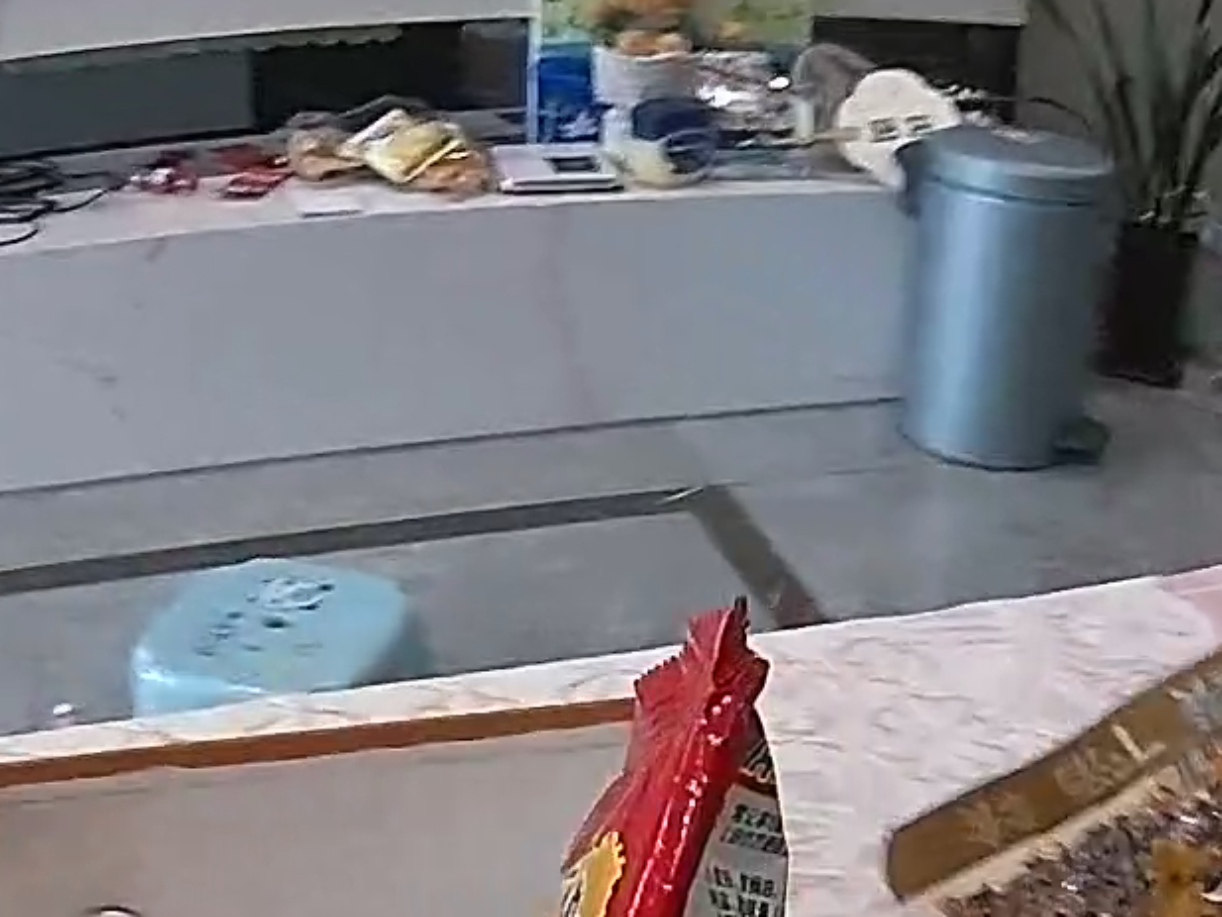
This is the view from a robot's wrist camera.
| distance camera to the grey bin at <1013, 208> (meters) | 1.67 |
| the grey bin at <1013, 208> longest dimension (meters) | 0.43 |
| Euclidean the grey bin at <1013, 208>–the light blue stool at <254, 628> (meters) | 1.03 |
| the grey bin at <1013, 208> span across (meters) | 0.24 |
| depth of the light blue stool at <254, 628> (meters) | 1.16 |
